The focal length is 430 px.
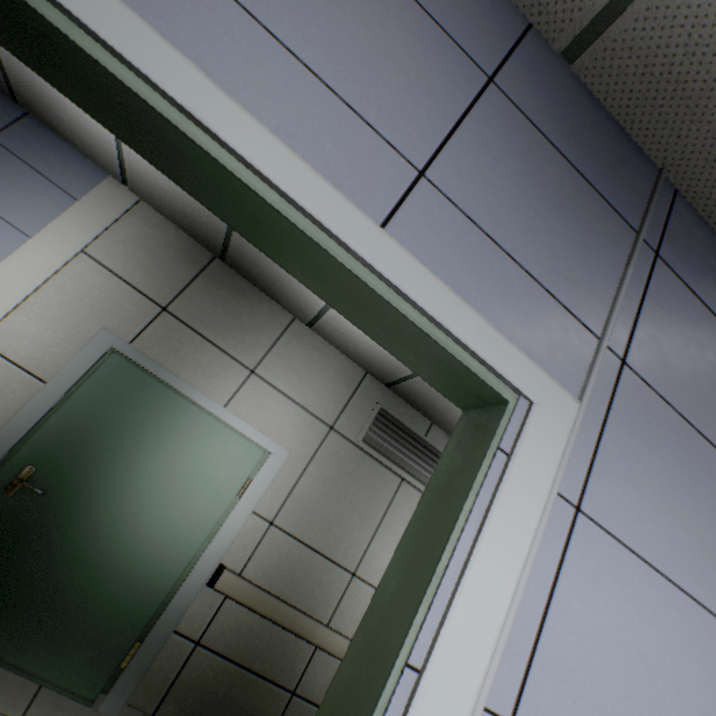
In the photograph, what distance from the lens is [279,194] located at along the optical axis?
961mm

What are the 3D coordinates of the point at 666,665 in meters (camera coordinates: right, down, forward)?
(0.80, 0.80, 1.06)

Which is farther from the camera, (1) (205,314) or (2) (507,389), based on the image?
(1) (205,314)

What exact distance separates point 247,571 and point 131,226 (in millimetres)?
3147

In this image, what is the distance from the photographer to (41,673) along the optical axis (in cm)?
304

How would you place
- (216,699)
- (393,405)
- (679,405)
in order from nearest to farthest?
(679,405) < (216,699) < (393,405)

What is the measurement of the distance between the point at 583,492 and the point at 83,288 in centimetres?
396

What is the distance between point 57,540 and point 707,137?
4340 millimetres

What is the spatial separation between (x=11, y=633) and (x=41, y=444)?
1255 mm

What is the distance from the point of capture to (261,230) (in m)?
1.05

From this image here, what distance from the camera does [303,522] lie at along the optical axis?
392 cm

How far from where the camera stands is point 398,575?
1.00 metres

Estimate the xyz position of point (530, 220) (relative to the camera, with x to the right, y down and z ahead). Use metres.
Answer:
(0.51, -0.40, 1.25)

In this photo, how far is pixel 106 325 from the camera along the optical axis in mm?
3710

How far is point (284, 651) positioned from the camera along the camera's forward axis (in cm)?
362

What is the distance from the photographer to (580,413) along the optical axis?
3.70ft

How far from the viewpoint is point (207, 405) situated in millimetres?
3831

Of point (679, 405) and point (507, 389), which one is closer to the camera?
point (507, 389)

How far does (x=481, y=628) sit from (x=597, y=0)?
1.81 m

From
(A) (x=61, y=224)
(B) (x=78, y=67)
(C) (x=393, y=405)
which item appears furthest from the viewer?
(C) (x=393, y=405)

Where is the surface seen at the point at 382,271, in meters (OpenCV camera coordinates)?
(0.06, -0.20, 0.99)

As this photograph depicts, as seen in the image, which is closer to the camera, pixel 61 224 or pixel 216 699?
pixel 216 699

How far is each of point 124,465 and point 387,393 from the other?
2434mm
